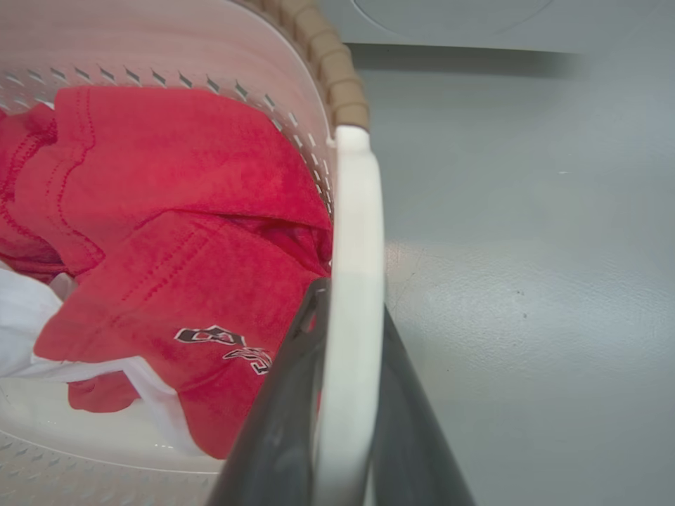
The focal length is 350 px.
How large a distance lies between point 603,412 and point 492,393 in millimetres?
64

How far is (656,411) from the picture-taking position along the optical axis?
0.180m

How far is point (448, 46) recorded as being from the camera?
0.760ft

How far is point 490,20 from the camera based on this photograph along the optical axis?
8.38 inches

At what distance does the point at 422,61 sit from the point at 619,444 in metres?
0.268

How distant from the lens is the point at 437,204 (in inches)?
8.75

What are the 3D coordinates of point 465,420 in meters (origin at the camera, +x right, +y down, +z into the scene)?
(0.078, 0.103, 0.200)

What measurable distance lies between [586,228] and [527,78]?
10.3cm

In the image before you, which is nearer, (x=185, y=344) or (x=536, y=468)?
(x=185, y=344)

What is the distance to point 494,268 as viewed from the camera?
0.692 ft

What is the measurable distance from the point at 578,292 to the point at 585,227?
4.0 cm

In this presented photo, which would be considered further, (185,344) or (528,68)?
(528,68)

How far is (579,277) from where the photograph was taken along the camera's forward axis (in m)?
0.200

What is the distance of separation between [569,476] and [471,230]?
15.8 centimetres

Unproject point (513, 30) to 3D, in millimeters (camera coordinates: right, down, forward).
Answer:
(109, -137, 215)

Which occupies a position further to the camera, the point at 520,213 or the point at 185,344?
the point at 520,213

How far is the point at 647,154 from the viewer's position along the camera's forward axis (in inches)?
7.90

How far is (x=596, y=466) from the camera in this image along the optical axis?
0.181 m

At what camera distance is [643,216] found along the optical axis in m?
0.197

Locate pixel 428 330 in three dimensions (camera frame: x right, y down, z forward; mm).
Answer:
(58, 49, 213)

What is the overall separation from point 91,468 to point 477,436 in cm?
23.2
